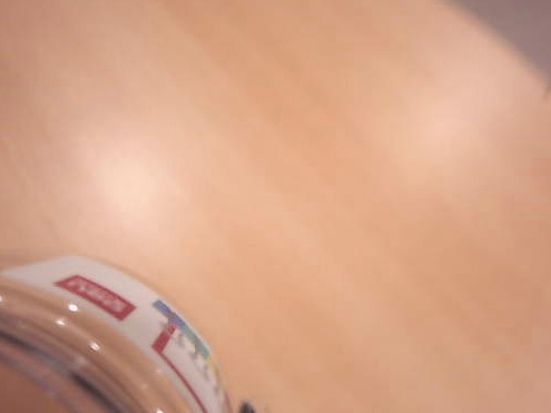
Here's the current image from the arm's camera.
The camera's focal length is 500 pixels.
- distance camera to point 248,32: 17.3 inches
- far object point 209,278 vs point 213,155: point 213,155
- point 346,97 camera depth: 16.5 inches
- point 400,359 depth: 11.8 inches
- point 287,365 camera range: 11.3 inches
- sensor-to-point 49,90 distance: 14.3 inches
- point 400,359 / point 209,278 distance: 4.9 inches
